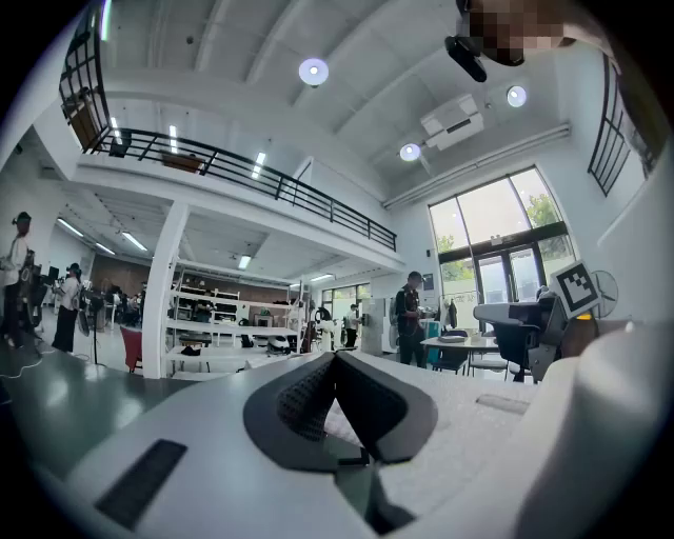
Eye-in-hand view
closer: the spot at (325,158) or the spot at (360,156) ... The spot at (325,158).
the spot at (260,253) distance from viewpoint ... 13.2 feet.
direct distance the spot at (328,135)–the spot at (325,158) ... 3.4 feet.
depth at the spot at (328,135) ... 12.7 feet.
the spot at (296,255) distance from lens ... 14.1 feet.
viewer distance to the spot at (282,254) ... 13.8 feet.
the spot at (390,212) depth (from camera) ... 18.0 feet.
